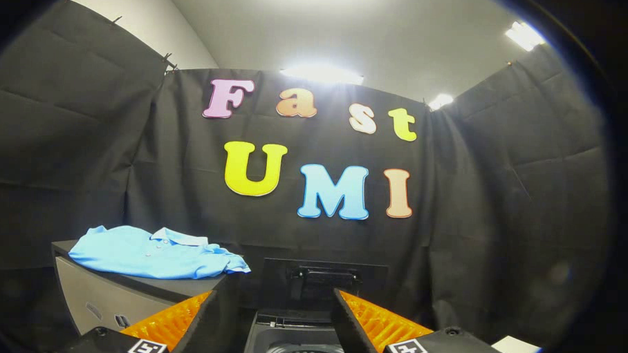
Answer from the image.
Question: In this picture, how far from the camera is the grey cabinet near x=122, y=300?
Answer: approx. 19.0 cm

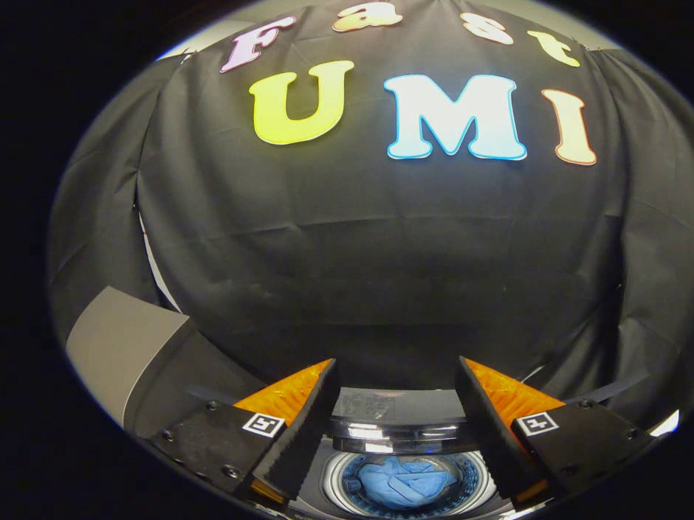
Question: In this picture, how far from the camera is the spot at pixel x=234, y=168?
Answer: approx. 60.9 cm

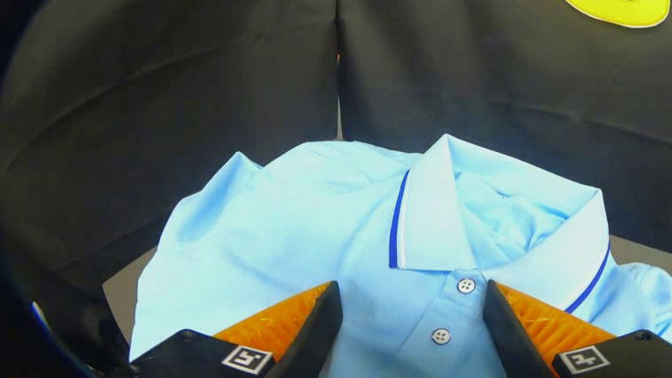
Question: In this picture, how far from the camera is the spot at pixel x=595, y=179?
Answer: approx. 45.9 cm

